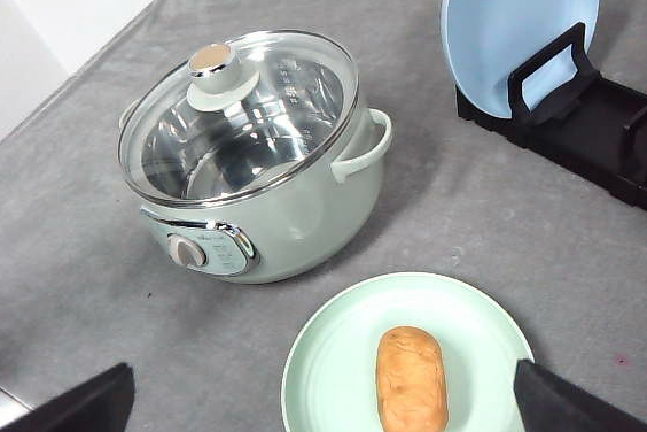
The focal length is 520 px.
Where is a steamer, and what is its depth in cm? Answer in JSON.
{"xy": [251, 152], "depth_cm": 59.6}
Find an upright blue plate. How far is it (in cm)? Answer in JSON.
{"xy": [515, 38], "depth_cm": 54.2}
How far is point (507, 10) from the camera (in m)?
0.527
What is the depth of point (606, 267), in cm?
44.6
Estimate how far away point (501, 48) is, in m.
0.540
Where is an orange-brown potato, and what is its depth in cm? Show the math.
Pixel: (412, 384)
Edges: (376, 387), (445, 383)
Size in pixels = √((445 − 376)² + (387 − 383)²) = 69 px
Actual size ≈ 5.0 cm
Distance from the camera = focal length × actual size ÷ size in pixels = 520 × 5.0 ÷ 69 = 37.7 cm
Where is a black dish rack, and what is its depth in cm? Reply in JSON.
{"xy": [590, 117], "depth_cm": 53.8}
